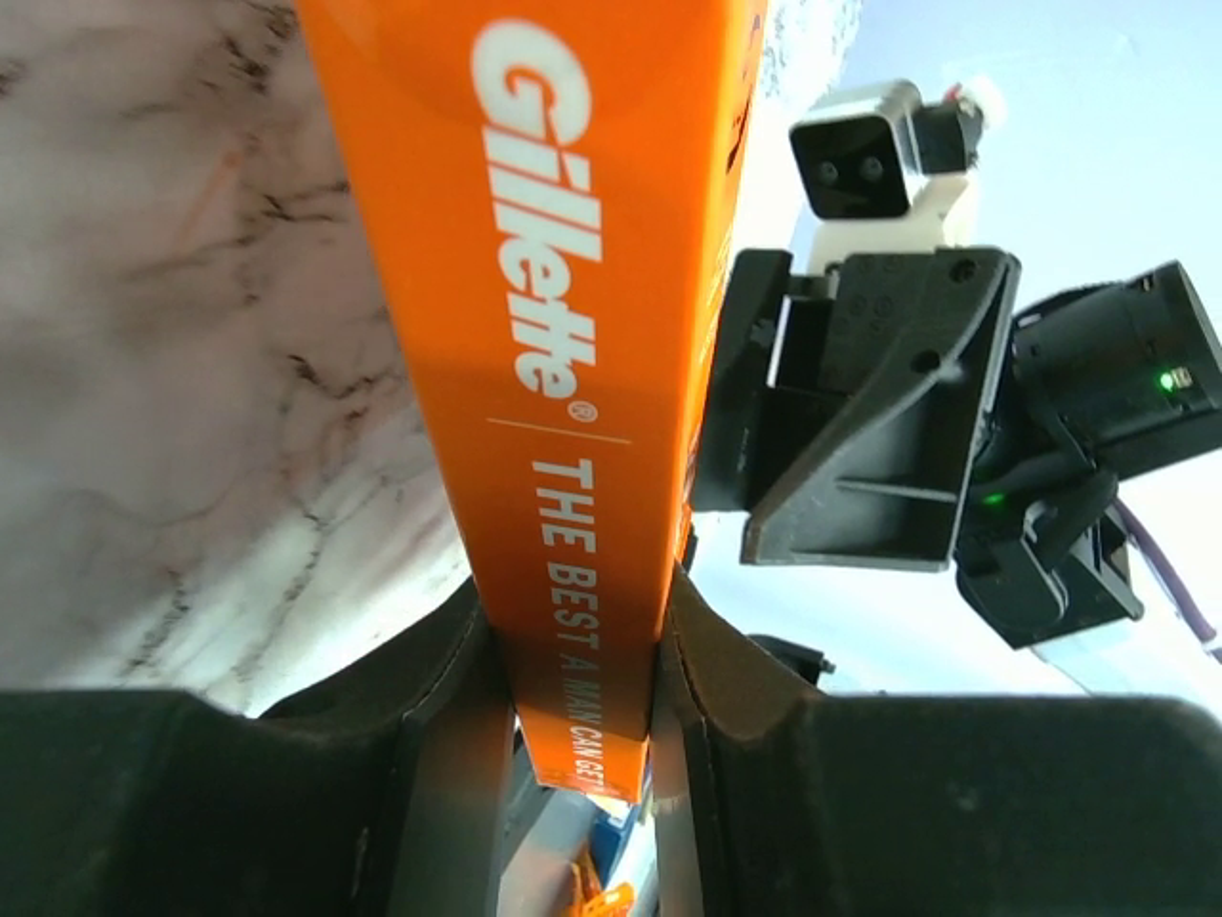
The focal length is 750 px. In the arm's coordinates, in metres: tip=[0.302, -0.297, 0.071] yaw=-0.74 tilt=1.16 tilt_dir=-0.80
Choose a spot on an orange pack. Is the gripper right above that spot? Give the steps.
Orange pack: pixel (545, 148)
Spot straight below the gripper: (353, 473)
Gap right in the image: about -0.025 m (measured in the arm's xy plane; from this camera angle, the point appears right of the landing spot)
Gap up in the image: about 0.103 m
Image right, in the arm's axes = (cos(yaw), sin(yaw)) = (cos(-0.74), sin(-0.74)) = (0.738, -0.674)
Image up, in the arm's axes = (-sin(yaw), cos(yaw)) = (0.674, 0.738)
Move = gap right * image right + gap up * image up = -0.025 * (0.738, -0.674) + 0.103 * (0.674, 0.738) = (0.051, 0.093) m
Target = tip + move = (0.302, -0.297) + (0.051, 0.093) = (0.353, -0.204) m
Length of the move = sqrt(0.051^2 + 0.093^2) = 0.106 m
Lined up (within 0.02 m)? 0.106 >= 0.02, so no
